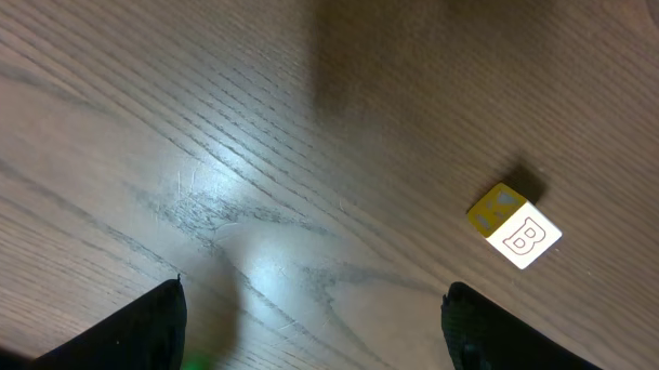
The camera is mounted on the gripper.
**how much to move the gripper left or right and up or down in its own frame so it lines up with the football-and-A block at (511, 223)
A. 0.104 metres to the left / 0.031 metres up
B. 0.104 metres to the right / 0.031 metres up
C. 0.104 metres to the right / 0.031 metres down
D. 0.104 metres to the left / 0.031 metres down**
C

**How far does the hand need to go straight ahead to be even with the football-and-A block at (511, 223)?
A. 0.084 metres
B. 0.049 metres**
A

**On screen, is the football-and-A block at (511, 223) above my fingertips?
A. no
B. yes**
B

